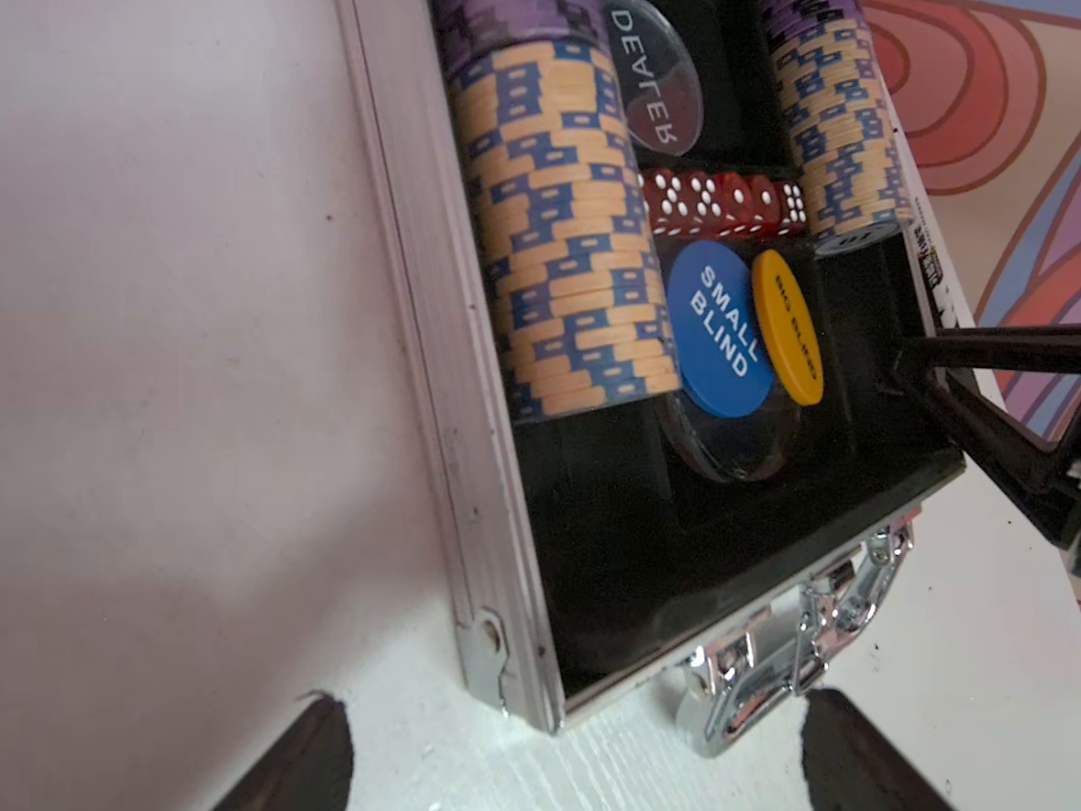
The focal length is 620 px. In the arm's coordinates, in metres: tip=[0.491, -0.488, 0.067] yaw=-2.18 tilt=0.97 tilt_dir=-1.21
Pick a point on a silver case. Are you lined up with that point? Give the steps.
Silver case: at (457, 375)
Spot straight below the gripper: (502, 714)
Gap right in the picture ≈ -0.012 m
Gap up in the picture ≈ 0.056 m
Picture right, in the arm's axes = (cos(yaw), sin(yaw)) = (cos(-2.18), sin(-2.18)) = (-0.572, -0.820)
Picture up, in the arm's axes = (-sin(yaw), cos(yaw)) = (0.820, -0.572)
Move = gap right * picture right + gap up * picture up = -0.012 * (-0.572, -0.820) + 0.056 * (0.820, -0.572) = (0.053, -0.022) m
New position = tip + move = (0.491, -0.488) + (0.053, -0.022) = (0.544, -0.510) m
Length of the move = sqrt(0.053^2 + (-0.022)^2) = 0.057 m
Lined up (within 0.02 m)? 0.057 >= 0.02, so no
